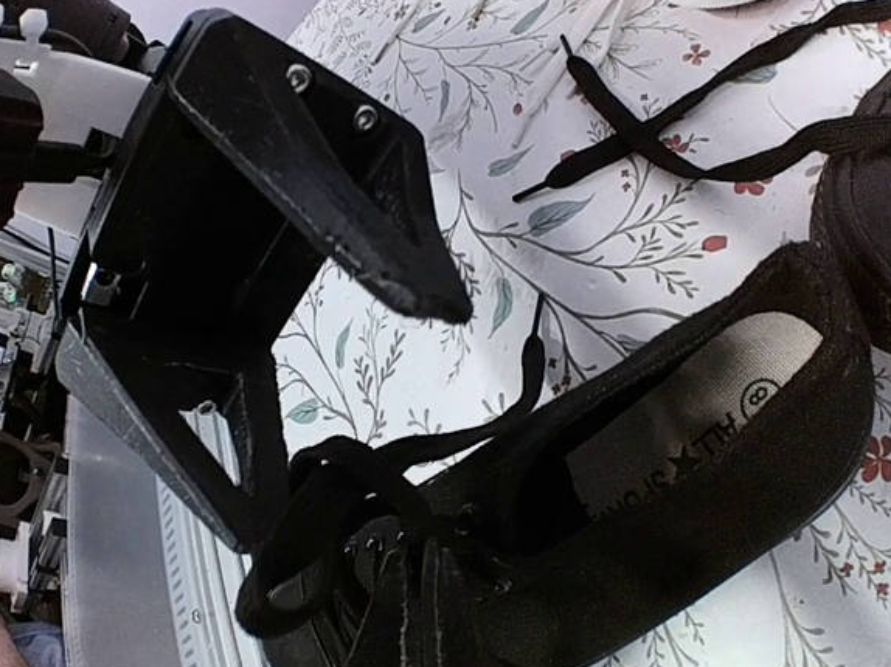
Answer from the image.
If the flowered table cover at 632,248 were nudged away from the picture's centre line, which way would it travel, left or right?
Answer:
right
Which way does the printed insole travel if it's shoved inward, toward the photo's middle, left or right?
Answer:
left
